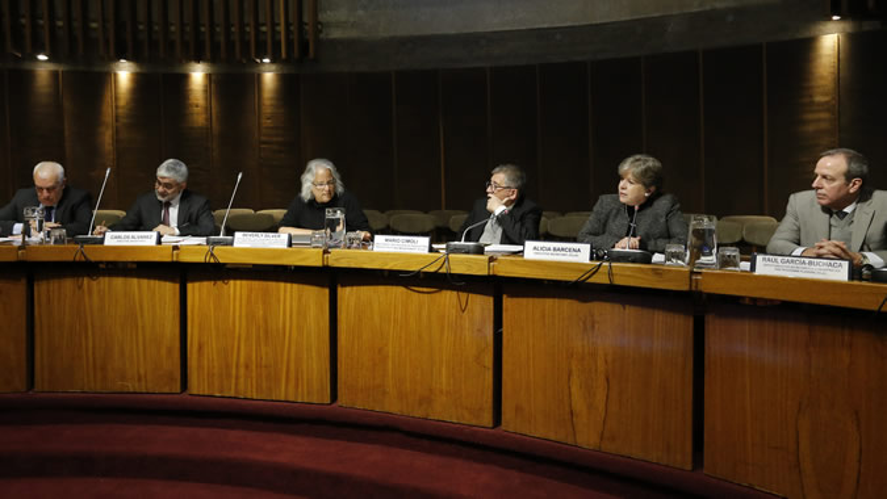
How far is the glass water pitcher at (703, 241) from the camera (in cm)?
219.3
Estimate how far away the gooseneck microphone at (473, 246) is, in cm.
247.1
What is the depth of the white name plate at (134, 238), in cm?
286.3
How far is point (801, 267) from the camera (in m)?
1.808
